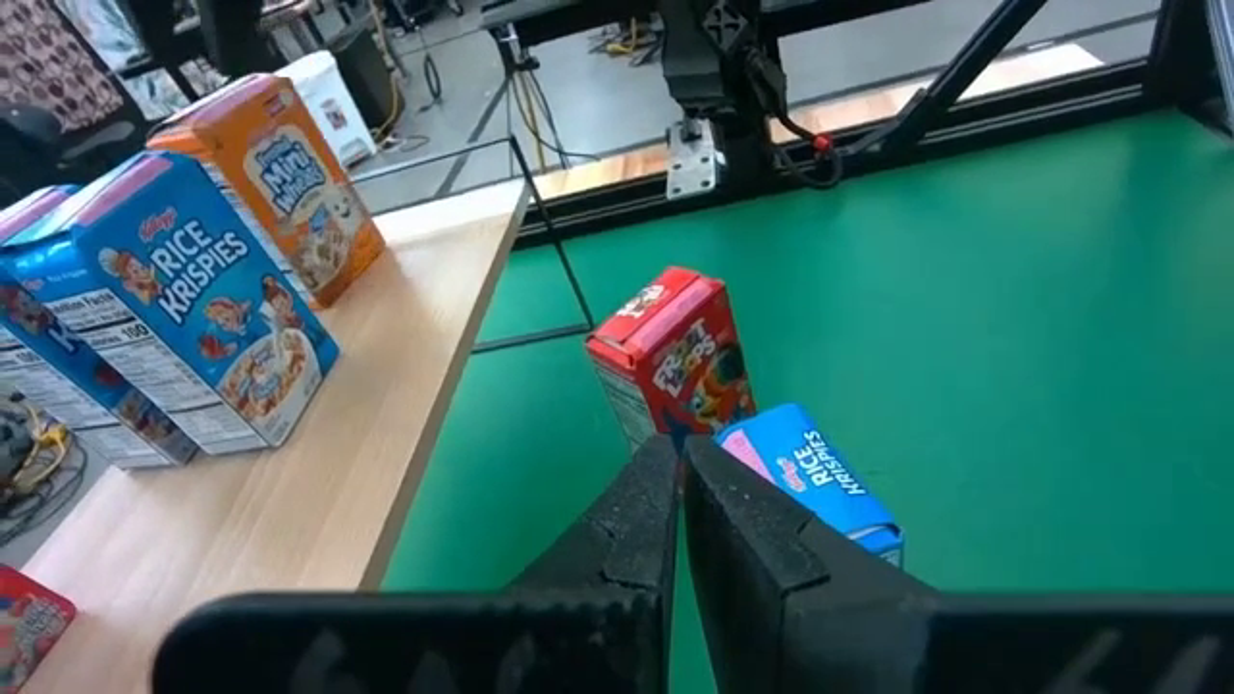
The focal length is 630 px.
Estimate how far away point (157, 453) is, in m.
0.304
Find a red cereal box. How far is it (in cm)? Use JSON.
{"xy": [662, 347], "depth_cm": 31.8}
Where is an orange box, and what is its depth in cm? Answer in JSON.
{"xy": [251, 133], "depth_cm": 34.4}
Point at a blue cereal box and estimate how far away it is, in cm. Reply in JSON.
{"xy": [777, 442], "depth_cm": 24.5}
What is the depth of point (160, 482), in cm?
30.7
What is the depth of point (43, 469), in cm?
226.2
